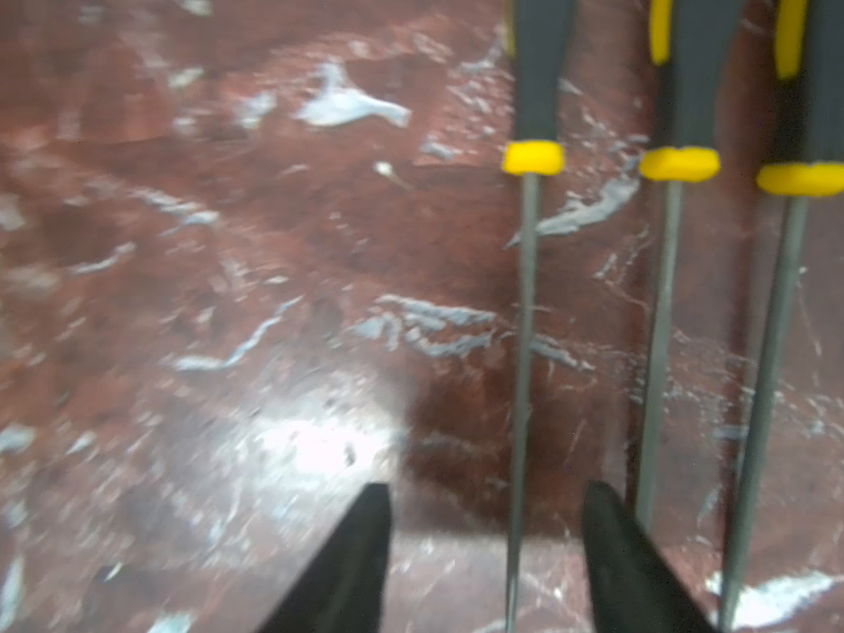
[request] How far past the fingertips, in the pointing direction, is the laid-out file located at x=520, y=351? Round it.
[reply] 2 centimeters
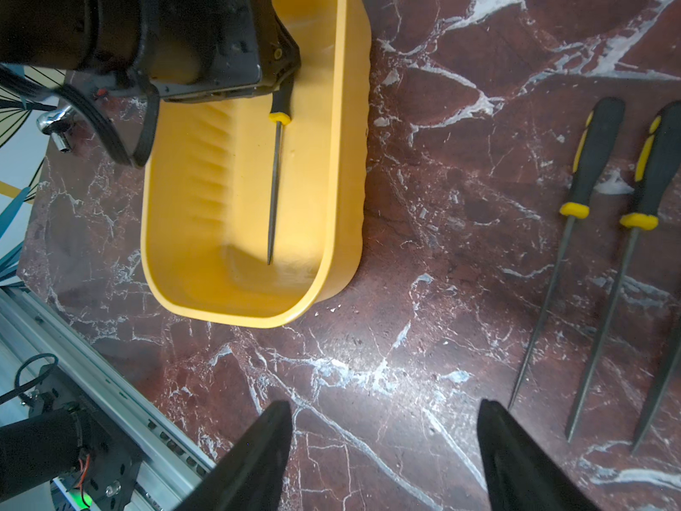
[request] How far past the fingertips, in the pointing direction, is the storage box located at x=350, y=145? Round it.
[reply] 12 centimeters
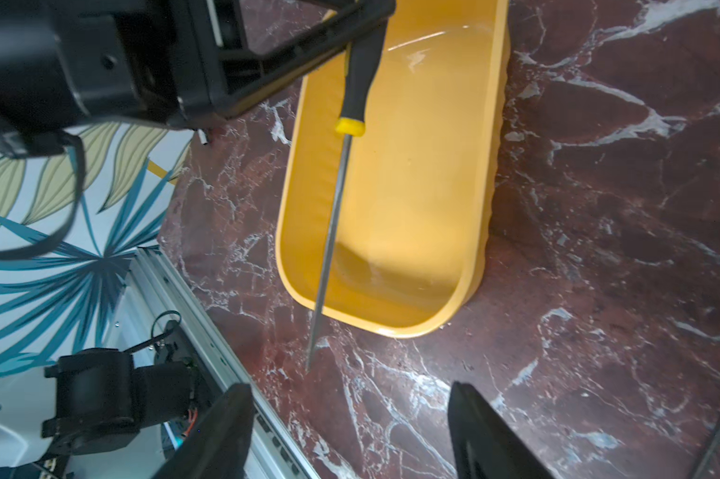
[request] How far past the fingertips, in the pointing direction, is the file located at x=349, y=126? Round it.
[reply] 8 centimeters
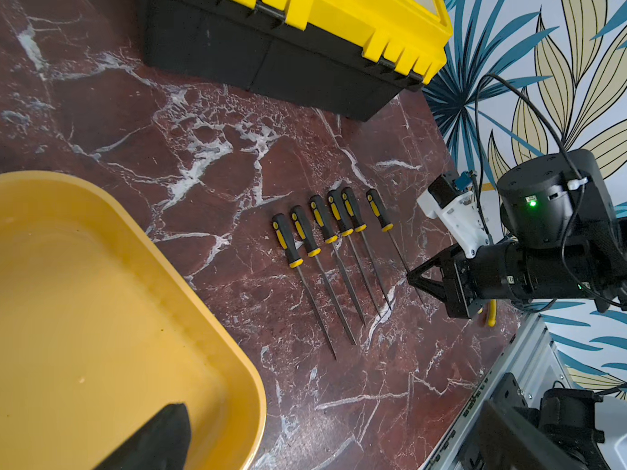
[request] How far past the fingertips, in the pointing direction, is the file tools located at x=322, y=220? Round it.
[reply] 30 centimeters
